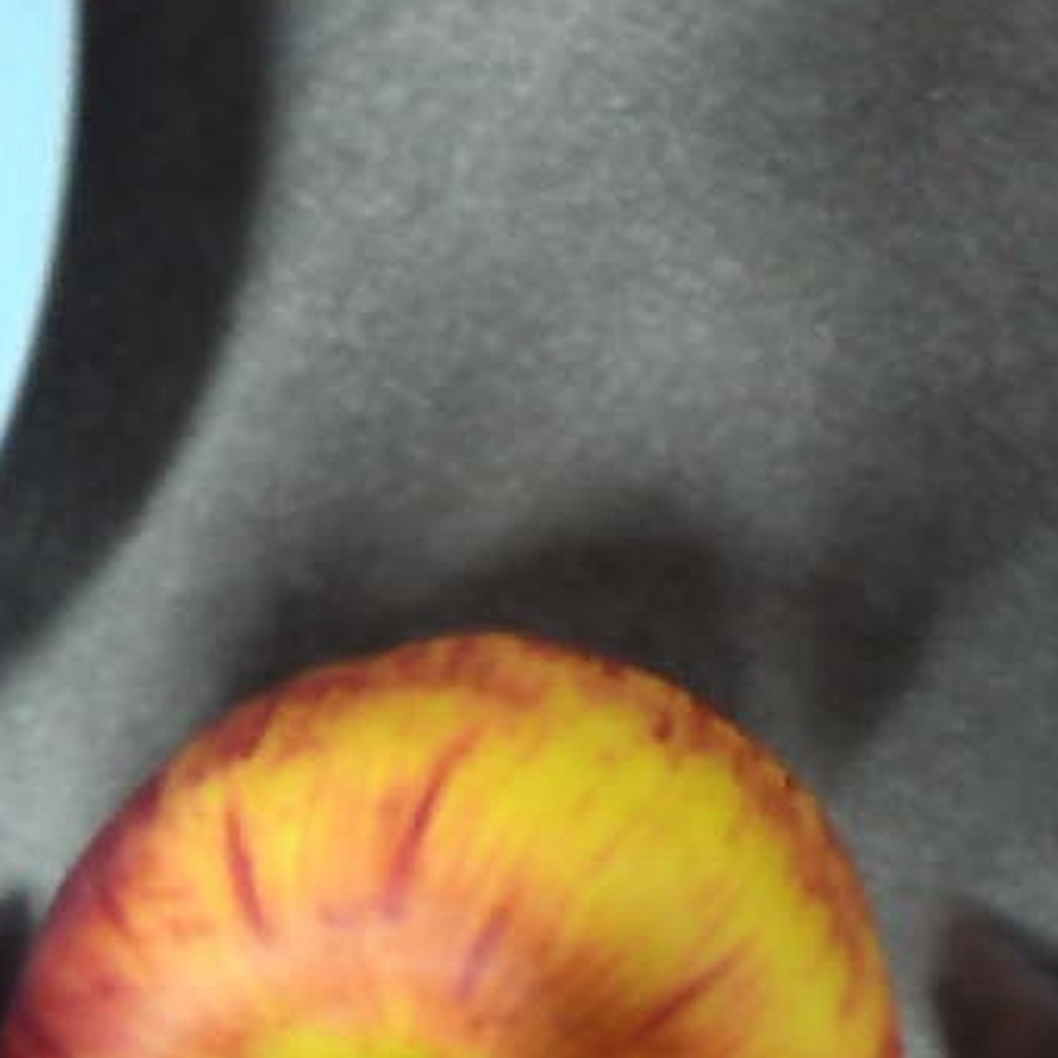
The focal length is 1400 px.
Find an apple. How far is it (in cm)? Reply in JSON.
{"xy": [469, 975], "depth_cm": 9.0}
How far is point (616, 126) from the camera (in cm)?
14.2
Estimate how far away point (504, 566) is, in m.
0.15
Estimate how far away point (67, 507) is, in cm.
14.9
